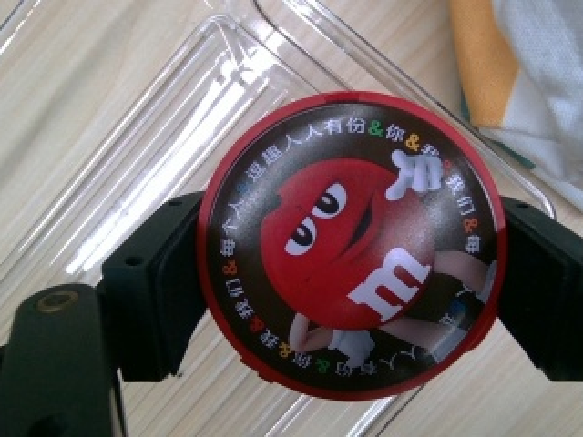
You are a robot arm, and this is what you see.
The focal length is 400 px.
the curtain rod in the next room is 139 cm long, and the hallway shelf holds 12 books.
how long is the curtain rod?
139 cm

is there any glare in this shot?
yes, there are bright reflections on the clear plastic tray.

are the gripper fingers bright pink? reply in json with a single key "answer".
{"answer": "no"}

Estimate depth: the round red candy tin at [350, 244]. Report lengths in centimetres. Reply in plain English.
Depth: 8.0 centimetres.

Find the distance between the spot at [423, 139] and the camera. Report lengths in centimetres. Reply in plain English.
Depth: 7.7 centimetres.

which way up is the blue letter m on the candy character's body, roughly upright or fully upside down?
the letter m is white, not blue, and it's tilted but roughly upright.

